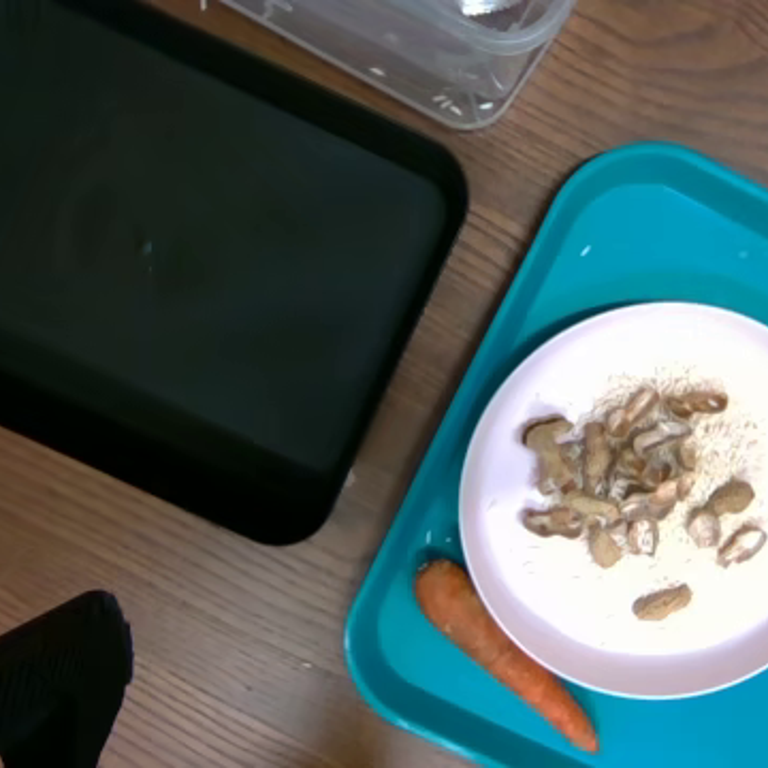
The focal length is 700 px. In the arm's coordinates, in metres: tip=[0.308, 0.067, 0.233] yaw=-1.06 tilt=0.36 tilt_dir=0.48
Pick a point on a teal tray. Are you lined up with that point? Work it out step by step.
Teal tray: pixel (664, 231)
Spot straight below the gripper: (452, 413)
Gap right in the picture ≈ 0.097 m
Gap up in the picture ≈ 0.085 m
Picture right, in the arm's axes = (cos(yaw), sin(yaw)) = (cos(-1.06), sin(-1.06)) = (0.489, -0.872)
Picture up, in the arm's axes = (-sin(yaw), cos(yaw)) = (0.872, 0.489)
Move = gap right · picture right + gap up · picture up = 0.097 · (0.489, -0.872) + 0.085 · (0.872, 0.489) = (0.122, -0.043) m
New position = tip + move = (0.308, 0.067) + (0.122, -0.043) = (0.430, 0.024) m
Distance to move = √(0.122² + (-0.043)²) = 0.129 m
Lined up (within 0.02 m)? 0.129 ≥ 0.02, so no
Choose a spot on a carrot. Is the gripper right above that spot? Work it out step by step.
Carrot: pixel (446, 596)
Spot straight below the gripper: (452, 413)
Gap right in the picture ≈ -0.002 m
Gap up in the picture ≈ -0.081 m
Picture right, in the arm's axes = (cos(yaw), sin(yaw)) = (cos(-1.06), sin(-1.06)) = (0.489, -0.872)
Picture up, in the arm's axes = (-sin(yaw), cos(yaw)) = (0.872, 0.489)
Move = gap right · picture right + gap up · picture up = -0.002 · (0.489, -0.872) + (-0.081) · (0.872, 0.489) = (-0.072, -0.038) m
New position = tip + move = (0.308, 0.067) + (-0.072, -0.038) = (0.236, 0.029) m
Distance to move = √((-0.072)² + (-0.038)²) = 0.081 m
Lined up (within 0.02 m)? 0.081 ≥ 0.02, so no
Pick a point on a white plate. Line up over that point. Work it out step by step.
White plate: pixel (675, 660)
Spot straight below the gripper: (452, 413)
Gap right in the picture ≈ 0.108 m
Gap up in the picture ≈ -0.120 m
Picture right, in the arm's axes = (cos(yaw), sin(yaw)) = (cos(-1.06), sin(-1.06)) = (0.489, -0.872)
Picture up, in the arm's axes = (-sin(yaw), cos(yaw)) = (0.872, 0.489)
Move = gap right · picture right + gap up · picture up = 0.108 · (0.489, -0.872) + (-0.120) · (0.872, 0.489) = (-0.052, -0.153) m
New position = tip + move = (0.308, 0.067) + (-0.052, -0.153) = (0.256, -0.086) m
Distance to move = √((-0.052)² + (-0.153)²) = 0.162 m
Lined up to begin with (within 0.02 m)? 0.162 ≥ 0.02, so no
